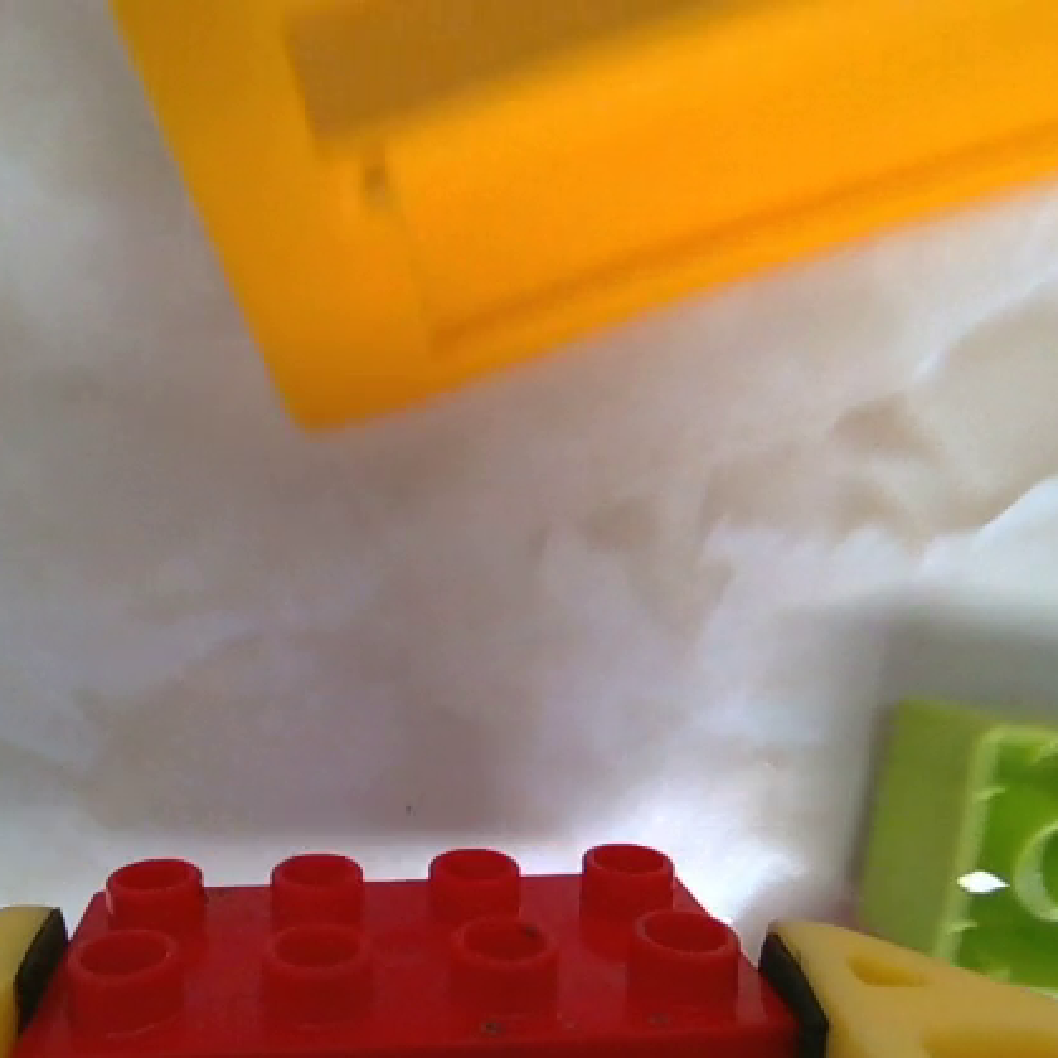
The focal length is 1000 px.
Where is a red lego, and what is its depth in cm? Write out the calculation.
Pixel: (479, 1034)
Opposite edges: (31, 1026), (794, 1026)
Size in the image = 794 - 31 = 763 px
True size: about 6.2 cm
Distance = focal length * true size / size in the image = 1000 * 6.2 / 763 = 8.1 cm
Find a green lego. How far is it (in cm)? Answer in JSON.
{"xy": [1044, 857], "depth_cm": 12.1}
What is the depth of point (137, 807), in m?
0.132
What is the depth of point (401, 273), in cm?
8.5
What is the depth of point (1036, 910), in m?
0.118
